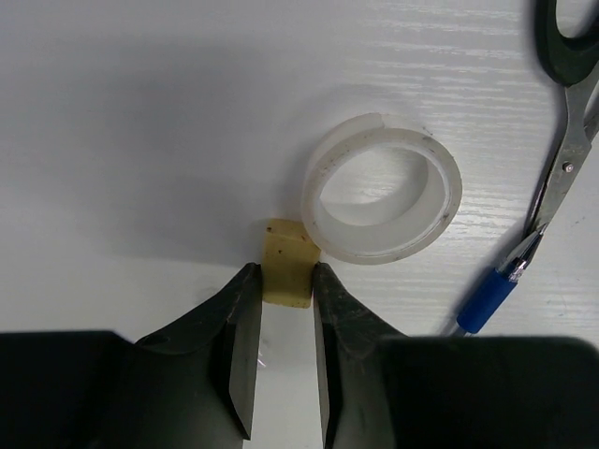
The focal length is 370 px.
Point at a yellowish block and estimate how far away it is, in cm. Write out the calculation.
Position in the image: (290, 257)
Edge pixels: (284, 305), (295, 221)
Size in the image = √((295 - 284)² + (305 - 221)²) = 85 px
True size ≈ 3.3 cm
Distance from the camera = focal length × true size / size in the image = 370 × 3.3 / 85 = 14.4 cm
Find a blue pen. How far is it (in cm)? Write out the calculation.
Position in the image: (500, 282)
Edge pixels: (491, 272), (512, 289)
Size in the image = √((512 - 491)² + (289 - 272)²) = 27 px
True size ≈ 1.0 cm
Distance from the camera = focal length × true size / size in the image = 370 × 1.0 / 27 = 13.7 cm
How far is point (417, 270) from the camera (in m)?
0.152
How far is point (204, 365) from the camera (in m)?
0.062
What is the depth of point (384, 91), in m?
0.119
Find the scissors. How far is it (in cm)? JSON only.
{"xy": [568, 60], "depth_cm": 11.0}
